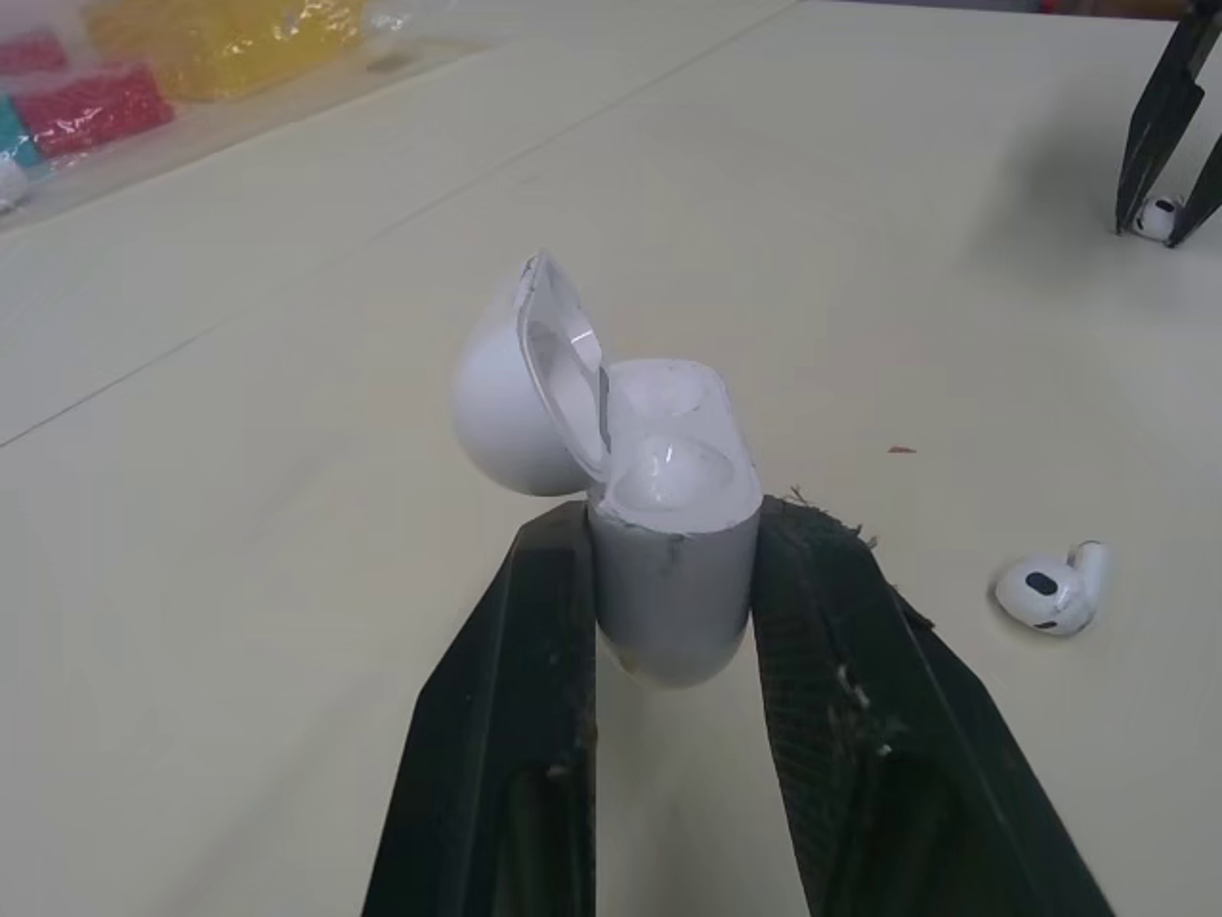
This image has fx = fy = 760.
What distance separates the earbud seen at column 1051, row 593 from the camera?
The camera is 151 mm from the earbud seen at column 1051, row 593.

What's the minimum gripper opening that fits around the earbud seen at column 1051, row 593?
About 15 mm across.

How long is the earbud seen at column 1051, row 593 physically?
About 22 mm.

